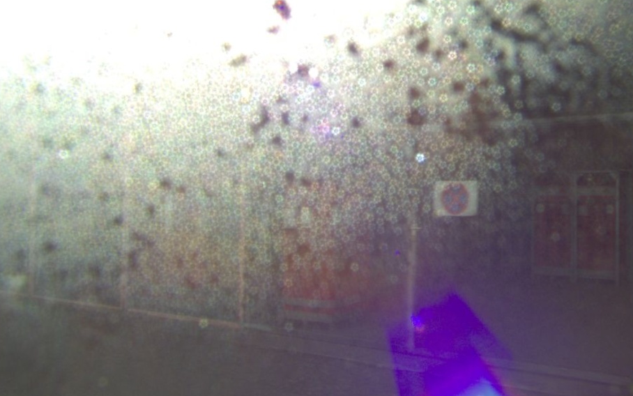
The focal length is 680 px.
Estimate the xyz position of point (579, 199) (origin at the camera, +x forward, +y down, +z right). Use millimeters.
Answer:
(11465, 30, 4511)

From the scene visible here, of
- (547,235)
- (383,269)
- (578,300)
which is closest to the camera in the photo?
(383,269)

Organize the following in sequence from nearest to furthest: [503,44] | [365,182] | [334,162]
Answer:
[334,162], [365,182], [503,44]

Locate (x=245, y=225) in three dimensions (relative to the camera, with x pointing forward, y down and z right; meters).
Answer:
(7.48, 0.28, -0.75)

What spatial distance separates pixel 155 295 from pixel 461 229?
15.1 ft

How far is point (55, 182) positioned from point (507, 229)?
27.1ft

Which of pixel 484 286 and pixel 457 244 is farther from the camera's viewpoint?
pixel 484 286

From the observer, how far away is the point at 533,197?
471 inches

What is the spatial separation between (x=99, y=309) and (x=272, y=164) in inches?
114

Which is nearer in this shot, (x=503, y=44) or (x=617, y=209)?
(x=617, y=209)

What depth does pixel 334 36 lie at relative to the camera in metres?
15.2

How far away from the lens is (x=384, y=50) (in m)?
15.9

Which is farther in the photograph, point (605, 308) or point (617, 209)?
point (617, 209)

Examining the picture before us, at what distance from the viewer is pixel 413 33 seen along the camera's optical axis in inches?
572

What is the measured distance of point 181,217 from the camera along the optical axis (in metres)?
8.32

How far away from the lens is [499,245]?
13.9 m

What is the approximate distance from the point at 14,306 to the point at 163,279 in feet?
6.71

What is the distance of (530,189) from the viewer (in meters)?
13.0

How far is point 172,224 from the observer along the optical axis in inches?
334

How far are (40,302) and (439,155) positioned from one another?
571 centimetres

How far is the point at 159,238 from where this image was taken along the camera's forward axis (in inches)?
338

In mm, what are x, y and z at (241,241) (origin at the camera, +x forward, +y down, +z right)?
(7698, 463, -819)

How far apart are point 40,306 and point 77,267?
201 centimetres
